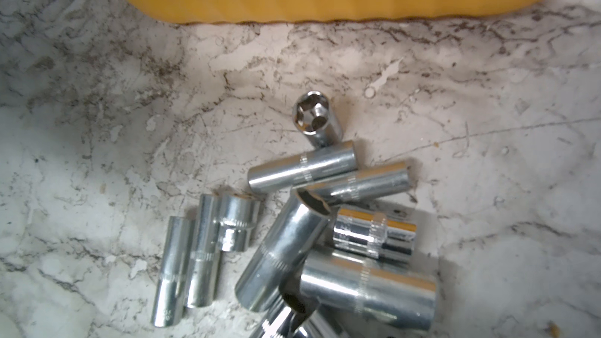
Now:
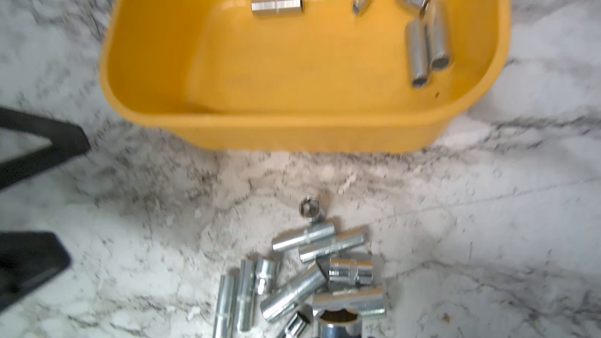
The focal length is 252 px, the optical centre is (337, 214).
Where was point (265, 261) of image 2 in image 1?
[235, 201]
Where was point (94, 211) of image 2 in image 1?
[26, 118]
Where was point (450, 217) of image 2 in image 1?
[581, 143]
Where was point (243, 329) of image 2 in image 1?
[197, 302]
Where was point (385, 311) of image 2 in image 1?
[434, 303]
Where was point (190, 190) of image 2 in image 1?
[143, 90]
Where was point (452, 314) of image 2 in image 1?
[564, 324]
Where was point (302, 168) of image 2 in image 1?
[308, 54]
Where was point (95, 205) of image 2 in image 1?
[28, 109]
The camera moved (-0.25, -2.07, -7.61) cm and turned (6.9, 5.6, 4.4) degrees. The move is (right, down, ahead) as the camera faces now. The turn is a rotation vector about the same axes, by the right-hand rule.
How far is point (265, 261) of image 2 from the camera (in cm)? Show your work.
In image 1: (235, 201)
Lens distortion: small
With the camera's turn undone = (235, 201) rotated by (-6.9, -5.6, -4.4) degrees = (205, 241)
Shift in x = 205 − 265 = -60 px
Pixels from centre = 205 − 337 = -132 px
Depth = (focal length × move right − pixels from centre × move ahead) / shift = (252 × (-0.25) − (-132) × (-7.61)) / (-60) = (-63 − 1004.52) / (-60) = -1067.52 / (-60) = 17.8 cm
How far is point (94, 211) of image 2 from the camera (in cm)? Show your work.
In image 1: (26, 118)
Lens distortion: small, but non-square pixels can throw off triangulation
Depth by eye ≈ 22.1 cm
